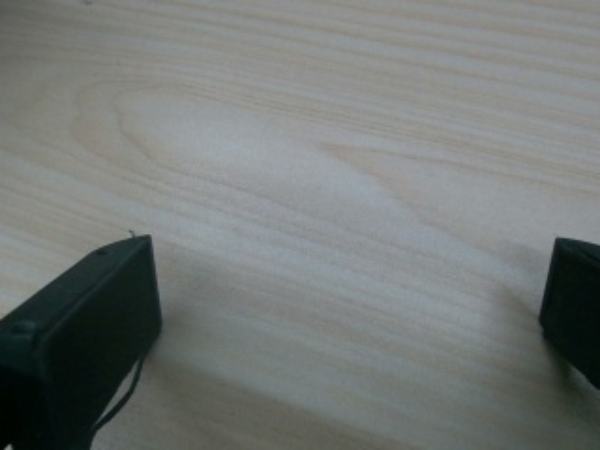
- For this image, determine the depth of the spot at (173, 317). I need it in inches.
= 4.0
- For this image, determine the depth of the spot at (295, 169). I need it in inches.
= 4.7
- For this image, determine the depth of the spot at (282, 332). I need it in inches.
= 3.9
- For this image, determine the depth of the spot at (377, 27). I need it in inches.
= 5.8
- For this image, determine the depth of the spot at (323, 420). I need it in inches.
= 3.5
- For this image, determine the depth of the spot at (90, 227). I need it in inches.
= 4.4
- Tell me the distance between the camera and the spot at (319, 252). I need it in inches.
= 4.2
